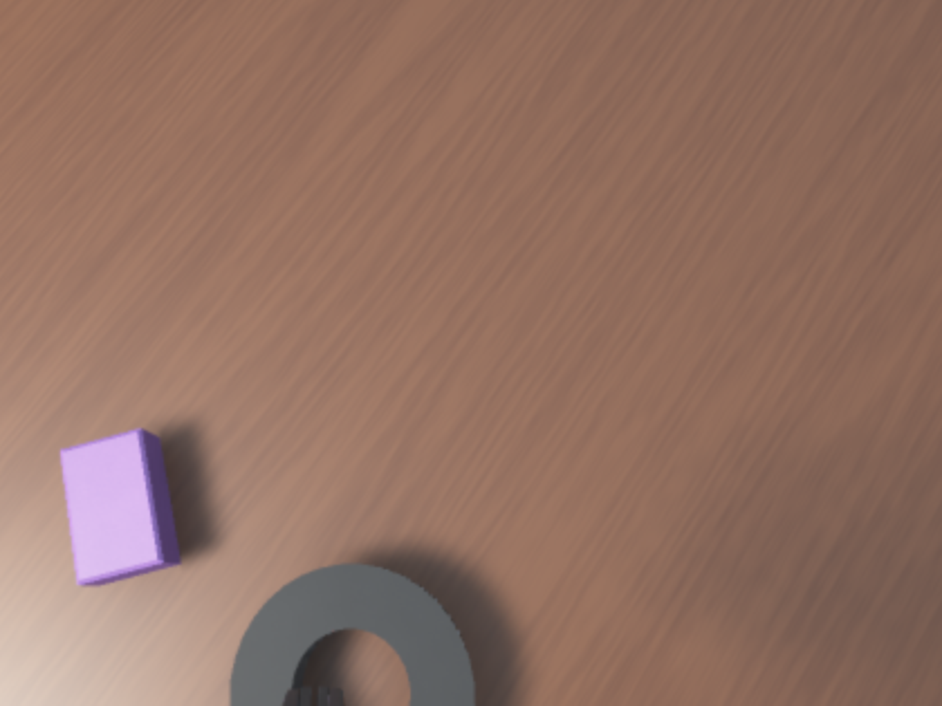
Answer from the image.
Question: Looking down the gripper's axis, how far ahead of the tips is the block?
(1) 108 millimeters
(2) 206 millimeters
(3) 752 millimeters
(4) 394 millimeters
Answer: (1) 108 millimeters

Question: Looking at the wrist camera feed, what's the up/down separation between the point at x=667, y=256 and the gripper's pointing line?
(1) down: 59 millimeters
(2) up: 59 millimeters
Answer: (2) up: 59 millimeters

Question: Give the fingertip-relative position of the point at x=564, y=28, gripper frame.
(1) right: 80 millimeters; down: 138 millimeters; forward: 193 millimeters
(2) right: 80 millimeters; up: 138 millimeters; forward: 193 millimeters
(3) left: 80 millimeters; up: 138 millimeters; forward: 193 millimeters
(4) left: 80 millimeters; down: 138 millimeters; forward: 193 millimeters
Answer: (2) right: 80 millimeters; up: 138 millimeters; forward: 193 millimeters

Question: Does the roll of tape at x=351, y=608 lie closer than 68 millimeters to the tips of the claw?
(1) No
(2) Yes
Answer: (1) No

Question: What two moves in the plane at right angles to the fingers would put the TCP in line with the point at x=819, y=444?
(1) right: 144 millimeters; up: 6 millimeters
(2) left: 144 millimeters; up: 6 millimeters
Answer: (1) right: 144 millimeters; up: 6 millimeters

